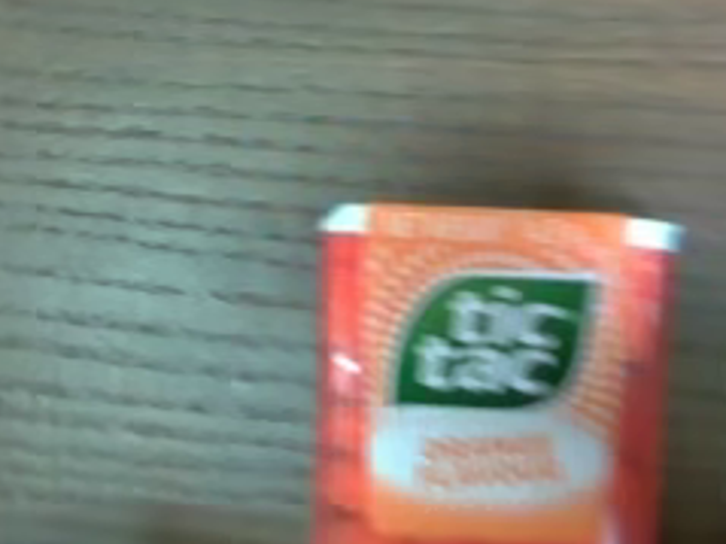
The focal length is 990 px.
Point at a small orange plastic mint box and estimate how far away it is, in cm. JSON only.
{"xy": [496, 305], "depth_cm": 10.4}
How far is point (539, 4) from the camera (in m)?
0.121
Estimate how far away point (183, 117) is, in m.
0.121
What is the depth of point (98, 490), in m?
0.120
